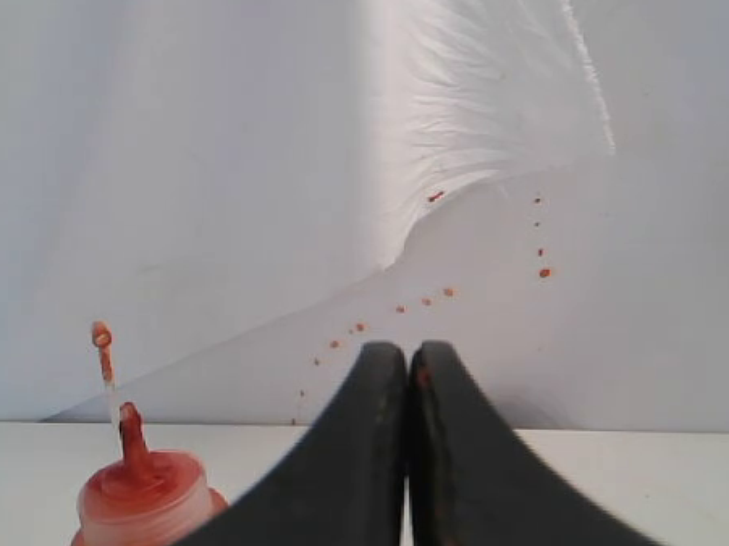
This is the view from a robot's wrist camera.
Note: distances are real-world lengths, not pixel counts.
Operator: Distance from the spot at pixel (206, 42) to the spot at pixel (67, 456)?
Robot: The distance is about 385 millimetres.
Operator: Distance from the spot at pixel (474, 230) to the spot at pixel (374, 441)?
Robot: The distance is about 555 millimetres.
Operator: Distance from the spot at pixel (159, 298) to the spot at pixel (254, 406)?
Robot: The distance is about 131 millimetres.
